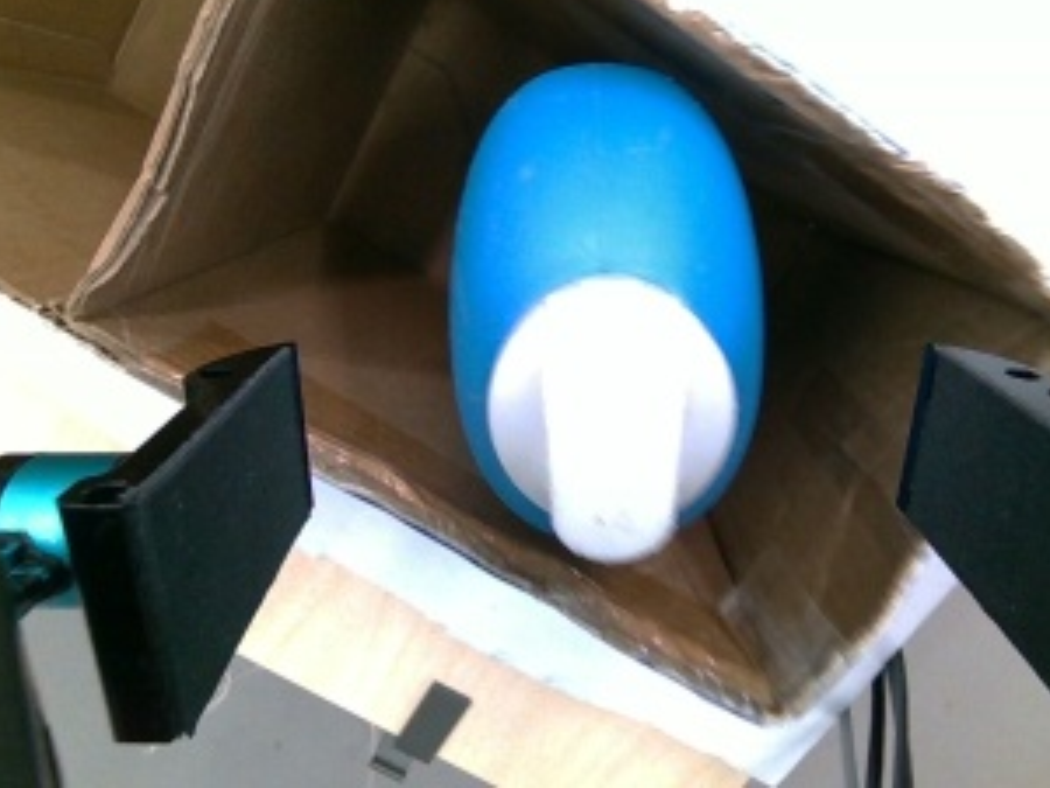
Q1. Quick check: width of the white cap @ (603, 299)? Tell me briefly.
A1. Best guess: 0.033 metres.

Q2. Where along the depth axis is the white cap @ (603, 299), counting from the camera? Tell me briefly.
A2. It's roughly 0.097 metres from the lens.

